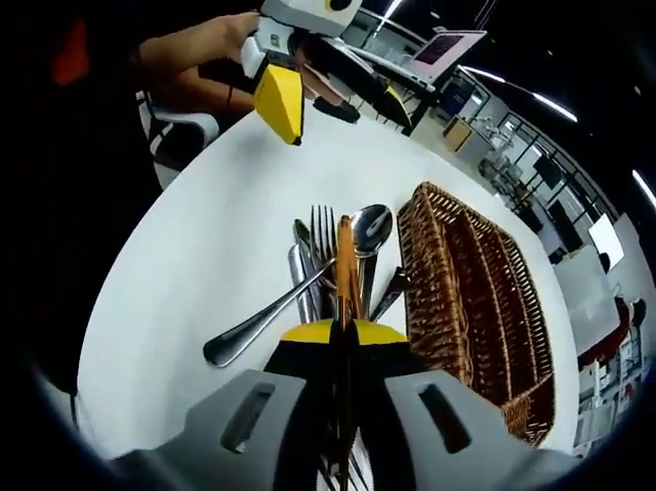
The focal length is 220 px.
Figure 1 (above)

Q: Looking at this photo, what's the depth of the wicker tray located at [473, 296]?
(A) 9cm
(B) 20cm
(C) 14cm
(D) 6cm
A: B
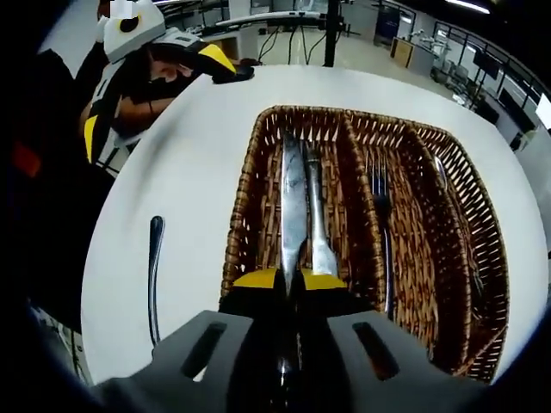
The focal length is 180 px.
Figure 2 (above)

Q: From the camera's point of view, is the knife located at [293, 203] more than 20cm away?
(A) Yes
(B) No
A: B
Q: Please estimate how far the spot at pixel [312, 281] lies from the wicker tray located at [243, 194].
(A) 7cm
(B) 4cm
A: A
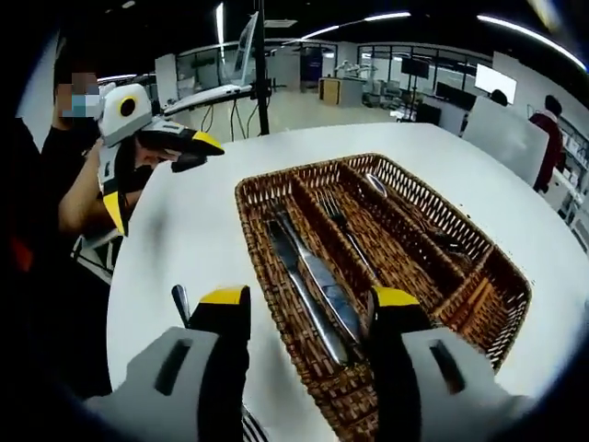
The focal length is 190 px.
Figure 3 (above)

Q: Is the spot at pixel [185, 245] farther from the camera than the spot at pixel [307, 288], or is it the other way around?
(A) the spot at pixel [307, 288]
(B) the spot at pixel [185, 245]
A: B
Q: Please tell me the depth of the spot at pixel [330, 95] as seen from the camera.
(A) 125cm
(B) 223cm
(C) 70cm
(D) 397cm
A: D
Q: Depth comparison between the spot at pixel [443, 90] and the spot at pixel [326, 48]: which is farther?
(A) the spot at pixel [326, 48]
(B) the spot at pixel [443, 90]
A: A
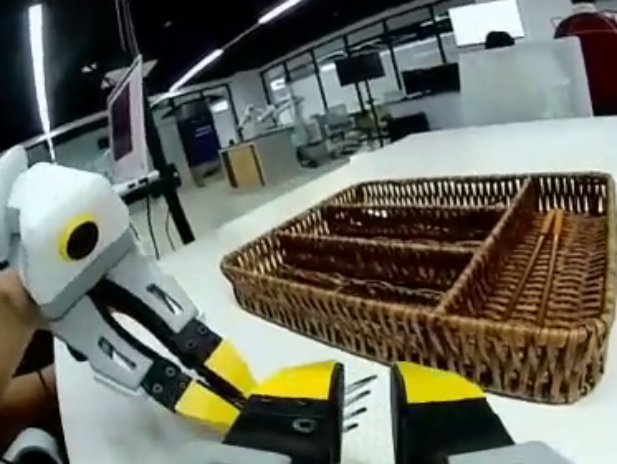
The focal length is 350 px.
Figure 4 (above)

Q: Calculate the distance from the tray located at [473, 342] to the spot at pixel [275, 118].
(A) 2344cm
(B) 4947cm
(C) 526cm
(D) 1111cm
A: C
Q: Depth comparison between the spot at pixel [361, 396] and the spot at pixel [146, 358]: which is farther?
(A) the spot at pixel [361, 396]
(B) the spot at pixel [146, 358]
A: A
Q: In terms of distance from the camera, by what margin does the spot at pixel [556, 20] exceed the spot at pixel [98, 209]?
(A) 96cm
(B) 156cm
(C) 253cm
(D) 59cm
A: C
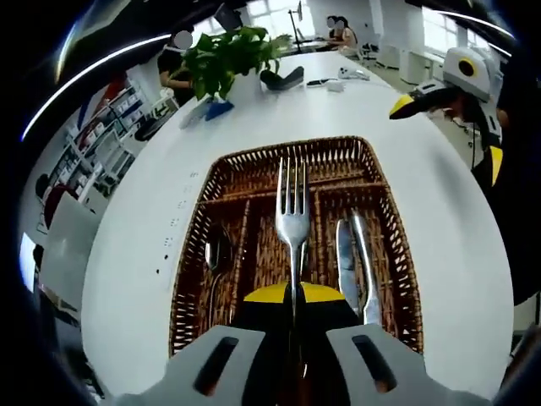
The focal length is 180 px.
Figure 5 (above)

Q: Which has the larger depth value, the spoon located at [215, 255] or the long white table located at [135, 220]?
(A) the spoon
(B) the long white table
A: B
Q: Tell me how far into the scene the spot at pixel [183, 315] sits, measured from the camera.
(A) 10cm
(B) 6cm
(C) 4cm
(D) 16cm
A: D
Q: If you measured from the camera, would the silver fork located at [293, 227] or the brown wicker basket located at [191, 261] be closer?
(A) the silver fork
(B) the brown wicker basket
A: A
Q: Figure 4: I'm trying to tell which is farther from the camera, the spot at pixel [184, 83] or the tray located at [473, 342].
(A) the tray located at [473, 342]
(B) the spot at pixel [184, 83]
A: B
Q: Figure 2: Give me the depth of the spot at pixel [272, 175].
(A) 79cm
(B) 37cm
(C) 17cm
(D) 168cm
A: C
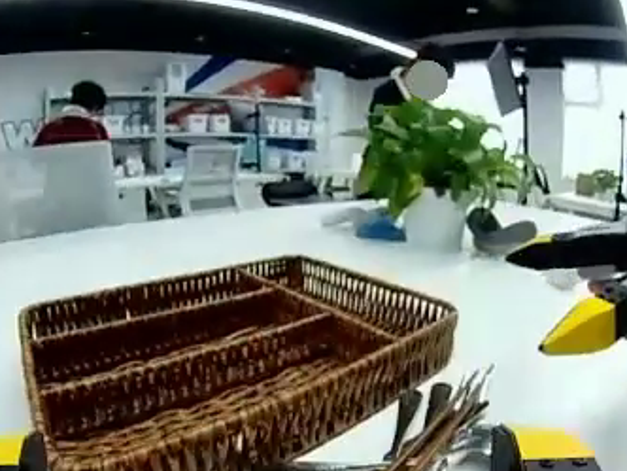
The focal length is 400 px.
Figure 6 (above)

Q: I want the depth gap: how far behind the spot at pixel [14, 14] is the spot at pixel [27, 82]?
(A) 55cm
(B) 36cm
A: A
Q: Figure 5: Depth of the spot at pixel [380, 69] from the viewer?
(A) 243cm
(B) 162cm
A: A
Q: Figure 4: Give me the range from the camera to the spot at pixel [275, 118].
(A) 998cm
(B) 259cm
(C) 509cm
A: C
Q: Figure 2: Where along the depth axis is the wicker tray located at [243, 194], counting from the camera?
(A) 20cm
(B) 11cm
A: B
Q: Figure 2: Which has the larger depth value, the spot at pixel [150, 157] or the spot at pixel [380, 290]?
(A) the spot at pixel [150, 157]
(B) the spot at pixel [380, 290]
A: A
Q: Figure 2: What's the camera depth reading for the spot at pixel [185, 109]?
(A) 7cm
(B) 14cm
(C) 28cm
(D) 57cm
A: C
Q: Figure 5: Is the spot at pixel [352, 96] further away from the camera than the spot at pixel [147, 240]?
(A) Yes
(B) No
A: A
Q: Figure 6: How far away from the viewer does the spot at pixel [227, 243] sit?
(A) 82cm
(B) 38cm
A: A
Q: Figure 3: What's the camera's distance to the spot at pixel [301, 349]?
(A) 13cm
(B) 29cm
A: A
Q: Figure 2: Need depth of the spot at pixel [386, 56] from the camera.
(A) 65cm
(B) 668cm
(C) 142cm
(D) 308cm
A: D
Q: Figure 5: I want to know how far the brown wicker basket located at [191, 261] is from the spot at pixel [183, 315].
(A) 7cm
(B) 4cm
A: A
